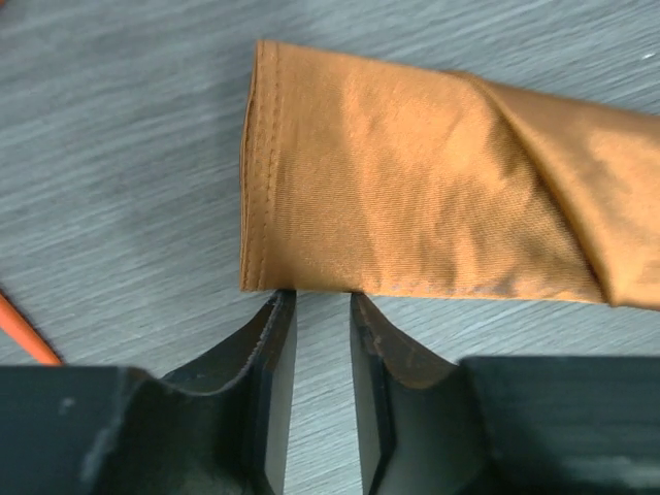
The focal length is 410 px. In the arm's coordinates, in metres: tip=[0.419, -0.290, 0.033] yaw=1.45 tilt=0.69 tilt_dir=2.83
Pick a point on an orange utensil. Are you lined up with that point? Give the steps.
Orange utensil: at (14, 325)
Spot straight below the gripper: (319, 294)
Gap right in the image: about -0.111 m
Gap up in the image: about -0.007 m
Image right, in the arm's axes = (cos(yaw), sin(yaw)) = (cos(1.45), sin(1.45)) = (0.121, 0.993)
Image up, in the arm's axes = (-sin(yaw), cos(yaw)) = (-0.993, 0.121)
Move = gap right * image right + gap up * image up = -0.111 * (0.121, 0.993) + (-0.007) * (-0.993, 0.121) = (-0.006, -0.111) m
New position = tip + move = (0.419, -0.290) + (-0.006, -0.111) = (0.413, -0.401) m
Distance to move = sqrt((-0.006)^2 + (-0.111)^2) = 0.111 m
Lined up (within 0.02 m)? 0.111 >= 0.02, so no
